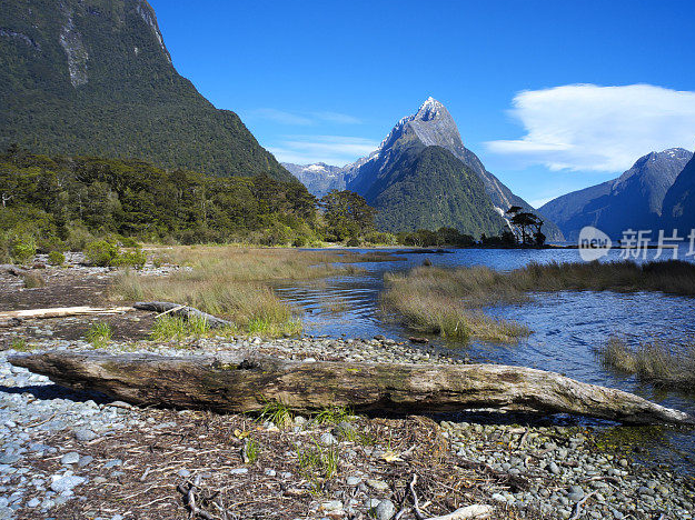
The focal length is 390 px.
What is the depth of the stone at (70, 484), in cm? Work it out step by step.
Edge pixels: (50, 483), (85, 481)
Real span ≈ 29.3 cm
Apparent span = sqrt((85 - 50)^2 + (483 - 481)^2) = 35 px
Depth = focal length * real span / apparent span = 390 * 29.3 / 35 = 326.5 cm
